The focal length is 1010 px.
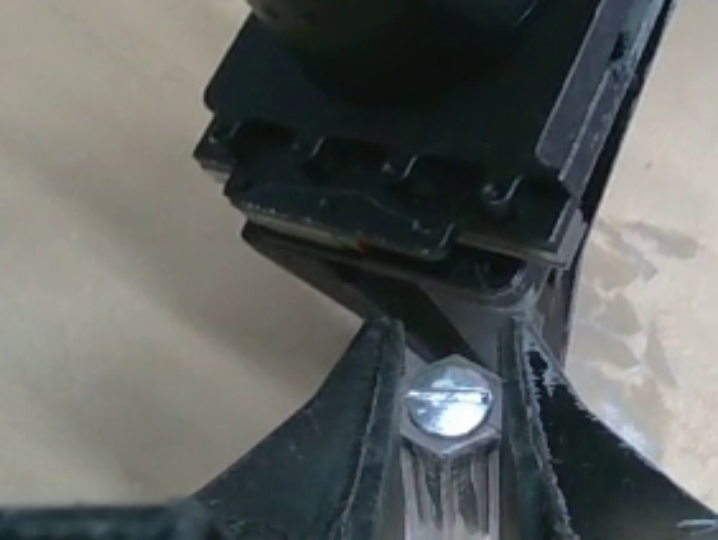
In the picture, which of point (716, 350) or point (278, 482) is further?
point (716, 350)

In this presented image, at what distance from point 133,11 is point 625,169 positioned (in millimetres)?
183

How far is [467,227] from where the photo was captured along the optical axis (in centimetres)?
16.2

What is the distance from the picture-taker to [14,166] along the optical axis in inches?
10.59

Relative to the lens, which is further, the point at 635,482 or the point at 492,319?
the point at 492,319

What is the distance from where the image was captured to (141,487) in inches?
9.27

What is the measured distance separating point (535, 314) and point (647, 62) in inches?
2.27

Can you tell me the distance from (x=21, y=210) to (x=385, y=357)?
16.5 cm

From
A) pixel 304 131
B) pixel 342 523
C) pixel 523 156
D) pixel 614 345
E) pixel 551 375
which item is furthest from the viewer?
pixel 614 345

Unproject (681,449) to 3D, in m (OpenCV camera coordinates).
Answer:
(0.100, 0.056, 0.304)

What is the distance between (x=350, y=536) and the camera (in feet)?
0.246

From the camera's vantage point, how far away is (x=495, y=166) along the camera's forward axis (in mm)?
159

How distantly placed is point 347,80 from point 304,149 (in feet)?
0.050

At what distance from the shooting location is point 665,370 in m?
0.320

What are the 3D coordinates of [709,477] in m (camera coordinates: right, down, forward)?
(0.108, 0.064, 0.303)

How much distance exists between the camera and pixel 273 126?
0.186m

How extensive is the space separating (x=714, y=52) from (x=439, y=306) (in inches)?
11.86

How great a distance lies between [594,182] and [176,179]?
0.410ft

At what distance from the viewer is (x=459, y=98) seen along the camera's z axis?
0.167m

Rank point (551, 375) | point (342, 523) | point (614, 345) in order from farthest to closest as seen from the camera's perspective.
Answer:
point (614, 345), point (551, 375), point (342, 523)

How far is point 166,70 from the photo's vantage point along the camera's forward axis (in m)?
0.308

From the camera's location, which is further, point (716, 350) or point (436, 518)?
point (716, 350)

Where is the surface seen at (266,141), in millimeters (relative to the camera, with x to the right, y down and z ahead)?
(-17, -24, 189)
